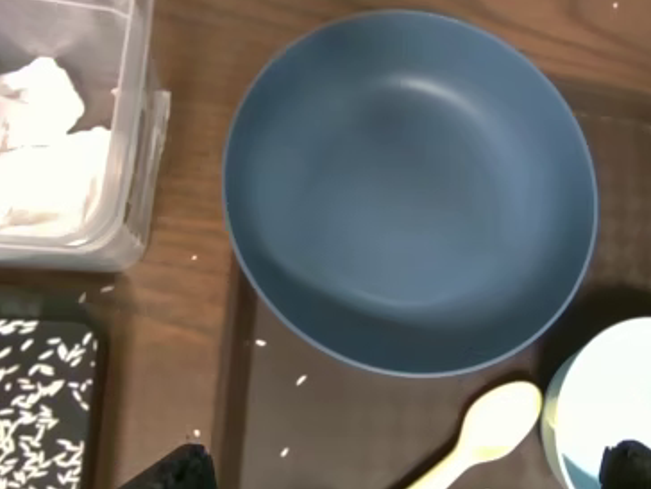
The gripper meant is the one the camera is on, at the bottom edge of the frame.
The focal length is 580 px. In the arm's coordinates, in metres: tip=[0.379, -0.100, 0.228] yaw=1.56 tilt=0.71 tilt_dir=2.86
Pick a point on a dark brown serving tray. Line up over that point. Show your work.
Dark brown serving tray: at (331, 436)
Going straight down, the gripper lands at: (308, 423)
Offset right in the picture: about 0.013 m
Offset up in the picture: about -0.007 m
Picture right, in the arm's axes = (cos(yaw), sin(yaw)) = (cos(1.56), sin(1.56)) = (0.011, 1.000)
Picture up, in the arm's axes = (-sin(yaw), cos(yaw)) = (-1.000, 0.011)
Move = offset right * picture right + offset up * picture up = 0.013 * (0.011, 1.000) + (-0.007) * (-1.000, 0.011) = (0.007, 0.013) m
Goal = tip + move = (0.379, -0.100) + (0.007, 0.013) = (0.386, -0.087) m
Length of the move = sqrt(0.007^2 + 0.013^2) = 0.015 m
Lined up to begin with (within 0.02 m)? 0.015 < 0.02, so yes
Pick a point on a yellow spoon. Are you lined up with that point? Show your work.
Yellow spoon: at (501, 416)
Going straight down, the gripper lands at: (308, 423)
Offset right in the picture: about 0.108 m
Offset up in the picture: about 0.004 m
Picture right, in the arm's axes = (cos(yaw), sin(yaw)) = (cos(1.56), sin(1.56)) = (0.011, 1.000)
Picture up, in the arm's axes = (-sin(yaw), cos(yaw)) = (-1.000, 0.011)
Move = offset right * picture right + offset up * picture up = 0.108 * (0.011, 1.000) + 0.004 * (-1.000, 0.011) = (-0.003, 0.108) m
Goal = tip + move = (0.379, -0.100) + (-0.003, 0.108) = (0.376, 0.008) m
Length of the move = sqrt((-0.003)^2 + 0.108^2) = 0.108 m
Lined up (within 0.02 m)? 0.108 >= 0.02, so no
